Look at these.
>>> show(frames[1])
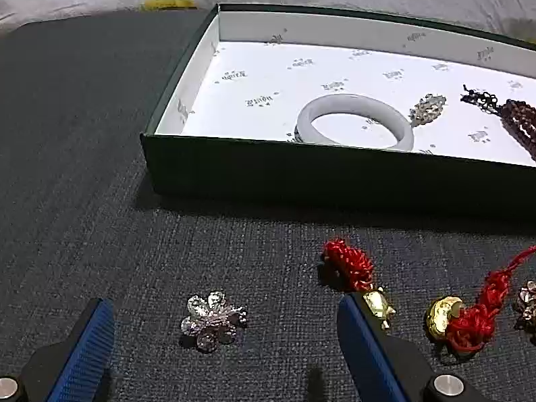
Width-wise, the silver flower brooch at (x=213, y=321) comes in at 2.0 cm.
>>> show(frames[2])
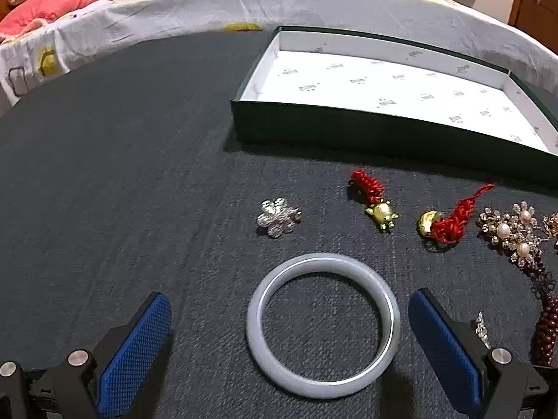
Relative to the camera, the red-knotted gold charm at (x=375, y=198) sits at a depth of 17.0 cm.
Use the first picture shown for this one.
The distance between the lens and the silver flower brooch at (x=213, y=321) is 13.9 cm.
